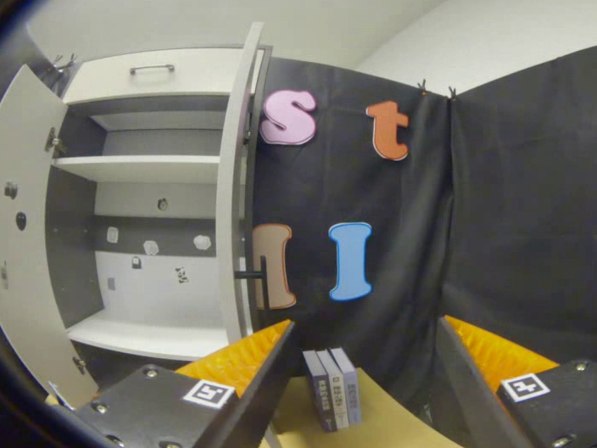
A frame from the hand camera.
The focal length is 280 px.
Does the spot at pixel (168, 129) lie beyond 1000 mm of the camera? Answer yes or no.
no

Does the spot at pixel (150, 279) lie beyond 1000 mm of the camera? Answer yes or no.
no

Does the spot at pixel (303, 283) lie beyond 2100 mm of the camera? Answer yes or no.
no

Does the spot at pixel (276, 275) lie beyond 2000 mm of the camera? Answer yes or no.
no

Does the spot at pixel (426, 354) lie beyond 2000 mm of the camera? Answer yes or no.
no

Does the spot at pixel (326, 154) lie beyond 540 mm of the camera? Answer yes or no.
yes

